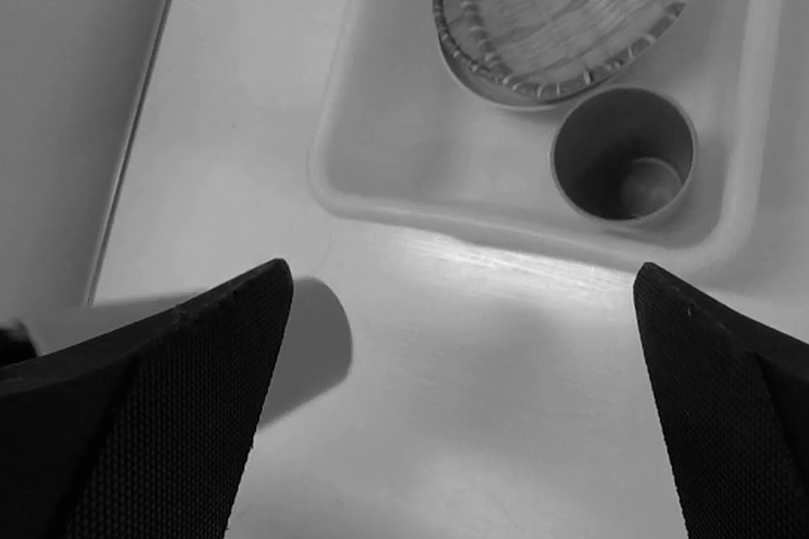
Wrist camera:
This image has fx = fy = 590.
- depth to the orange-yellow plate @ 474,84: 0.50 m
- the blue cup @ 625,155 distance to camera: 0.45 m
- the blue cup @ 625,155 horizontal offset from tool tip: 0.11 m to the right
